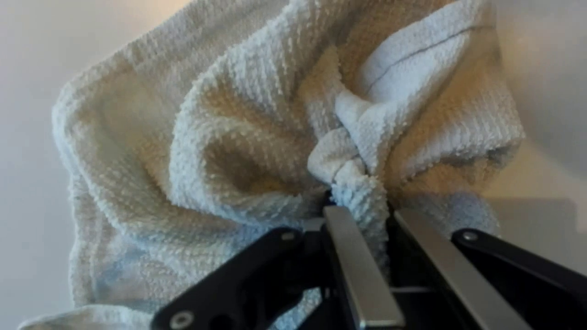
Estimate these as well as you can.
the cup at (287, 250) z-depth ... Not visible.
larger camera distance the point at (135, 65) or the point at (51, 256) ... The point at (51, 256).
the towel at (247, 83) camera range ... 136 millimeters.
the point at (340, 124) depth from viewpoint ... 143 millimeters.
